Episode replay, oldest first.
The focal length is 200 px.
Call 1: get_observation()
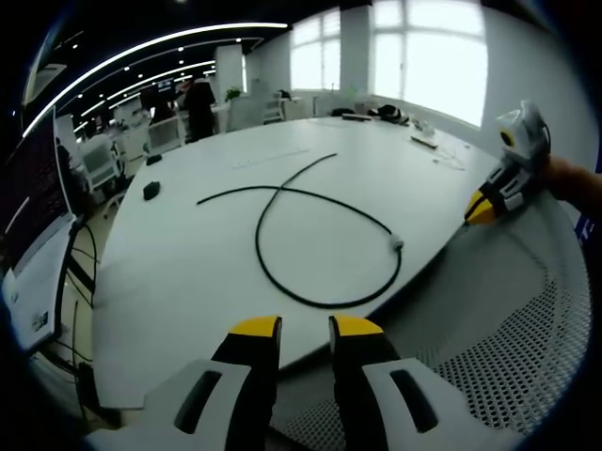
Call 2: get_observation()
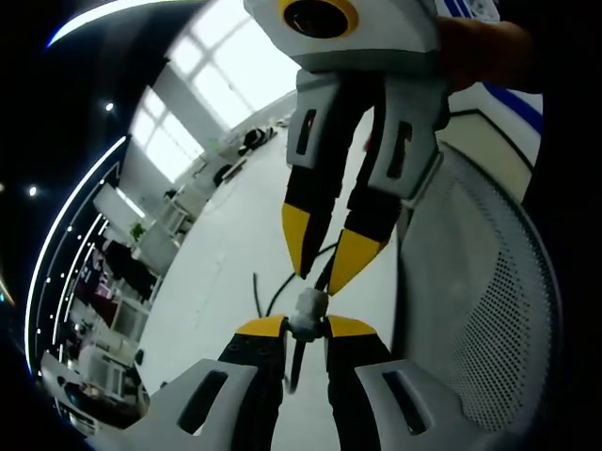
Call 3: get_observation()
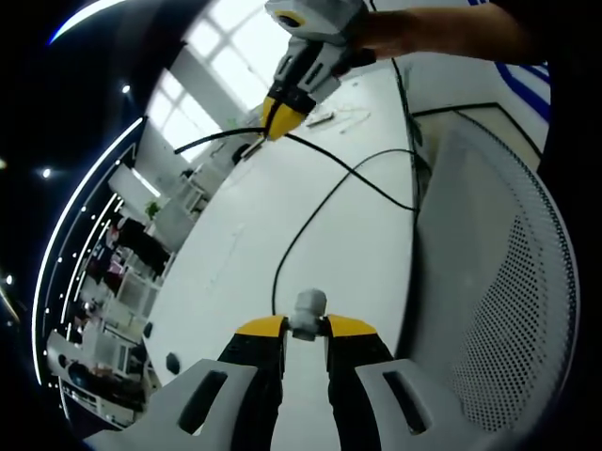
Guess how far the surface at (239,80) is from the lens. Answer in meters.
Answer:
~1.960 m
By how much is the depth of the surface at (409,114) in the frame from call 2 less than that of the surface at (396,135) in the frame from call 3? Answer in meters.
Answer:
0.477 m
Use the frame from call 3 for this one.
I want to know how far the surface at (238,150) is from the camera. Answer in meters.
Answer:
~1.509 m
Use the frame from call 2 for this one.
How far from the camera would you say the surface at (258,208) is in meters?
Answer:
~0.757 m
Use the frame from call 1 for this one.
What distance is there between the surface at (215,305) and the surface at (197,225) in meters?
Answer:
~0.208 m
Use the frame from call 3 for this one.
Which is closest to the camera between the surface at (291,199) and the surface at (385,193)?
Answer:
the surface at (385,193)
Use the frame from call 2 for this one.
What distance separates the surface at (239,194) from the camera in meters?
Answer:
~0.987 m
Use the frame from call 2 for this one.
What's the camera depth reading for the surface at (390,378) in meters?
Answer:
~0.052 m
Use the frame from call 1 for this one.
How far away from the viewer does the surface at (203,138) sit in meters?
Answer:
~2.331 m
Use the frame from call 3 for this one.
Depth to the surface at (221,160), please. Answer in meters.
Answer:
~1.479 m
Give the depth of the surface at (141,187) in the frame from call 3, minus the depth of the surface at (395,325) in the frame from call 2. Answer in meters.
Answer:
3.444 m
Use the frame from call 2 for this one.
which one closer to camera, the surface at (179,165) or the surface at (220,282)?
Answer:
the surface at (220,282)
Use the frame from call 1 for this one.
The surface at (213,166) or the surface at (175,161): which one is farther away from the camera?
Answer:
the surface at (175,161)
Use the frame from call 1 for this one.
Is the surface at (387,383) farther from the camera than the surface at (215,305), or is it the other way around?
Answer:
the surface at (215,305)
